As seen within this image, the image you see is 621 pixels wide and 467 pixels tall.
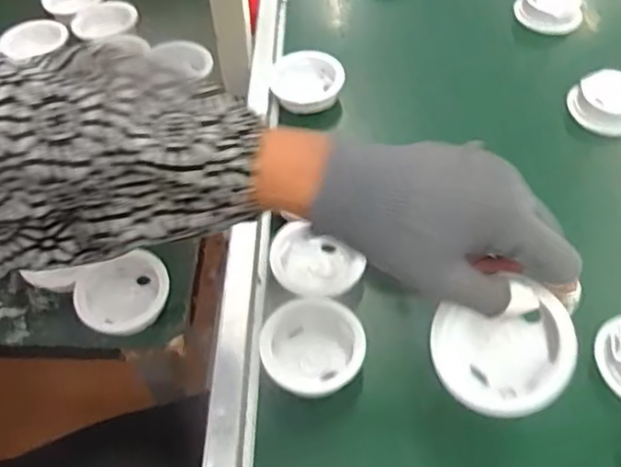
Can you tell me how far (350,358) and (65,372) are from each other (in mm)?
1075

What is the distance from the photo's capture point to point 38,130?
0.992ft

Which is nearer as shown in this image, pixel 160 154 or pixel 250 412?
pixel 160 154

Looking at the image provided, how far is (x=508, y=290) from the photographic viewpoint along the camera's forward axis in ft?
1.00

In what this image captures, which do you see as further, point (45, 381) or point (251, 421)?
point (45, 381)

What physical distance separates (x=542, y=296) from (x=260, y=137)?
0.17 metres

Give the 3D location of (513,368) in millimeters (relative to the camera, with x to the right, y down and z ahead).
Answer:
(114, 75, 344)

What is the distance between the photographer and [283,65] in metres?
0.62

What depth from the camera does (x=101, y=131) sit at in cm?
30.1

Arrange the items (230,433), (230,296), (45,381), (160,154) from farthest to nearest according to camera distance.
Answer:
1. (45,381)
2. (230,296)
3. (230,433)
4. (160,154)

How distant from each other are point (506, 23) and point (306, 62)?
25.5 centimetres

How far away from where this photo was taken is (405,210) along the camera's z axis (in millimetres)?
293

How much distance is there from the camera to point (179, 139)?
29.3 cm

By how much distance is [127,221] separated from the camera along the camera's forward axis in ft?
1.05

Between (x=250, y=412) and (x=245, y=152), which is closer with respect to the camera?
(x=245, y=152)

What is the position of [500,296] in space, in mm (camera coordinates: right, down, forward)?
(95, 31, 307)

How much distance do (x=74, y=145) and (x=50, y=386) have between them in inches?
45.18

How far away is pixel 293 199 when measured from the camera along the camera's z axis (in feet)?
0.99

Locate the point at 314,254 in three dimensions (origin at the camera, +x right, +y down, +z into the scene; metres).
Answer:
(0.003, 0.017, 0.501)

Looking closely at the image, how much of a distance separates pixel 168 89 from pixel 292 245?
22.0 cm

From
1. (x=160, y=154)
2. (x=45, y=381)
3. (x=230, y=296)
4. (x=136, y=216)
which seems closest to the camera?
(x=160, y=154)

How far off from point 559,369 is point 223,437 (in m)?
0.22

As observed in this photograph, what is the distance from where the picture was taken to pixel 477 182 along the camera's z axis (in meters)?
0.29
